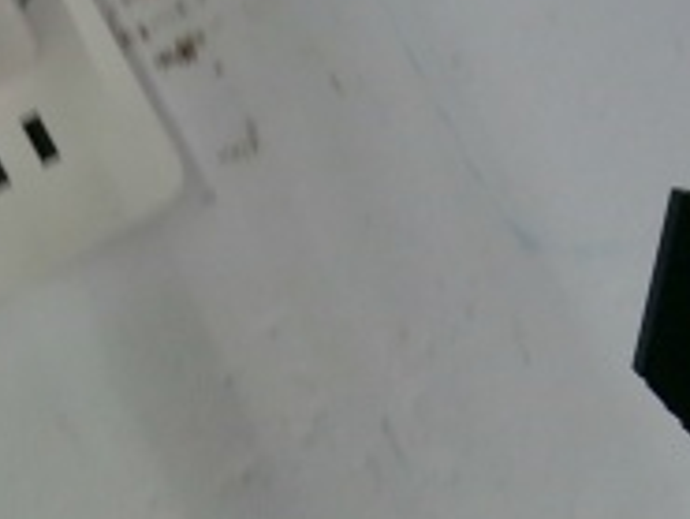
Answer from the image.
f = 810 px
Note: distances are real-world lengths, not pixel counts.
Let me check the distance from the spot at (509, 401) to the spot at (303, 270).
7.4 centimetres.

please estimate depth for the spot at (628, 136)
27.5 centimetres.

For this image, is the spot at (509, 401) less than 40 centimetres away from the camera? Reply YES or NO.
YES.

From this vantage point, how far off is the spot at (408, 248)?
25.1 centimetres.

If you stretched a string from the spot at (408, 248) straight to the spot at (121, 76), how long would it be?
10.1 centimetres.

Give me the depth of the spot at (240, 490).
23.4 centimetres.

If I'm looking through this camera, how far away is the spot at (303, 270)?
24.1 centimetres.

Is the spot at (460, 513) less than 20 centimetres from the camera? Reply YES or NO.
NO.

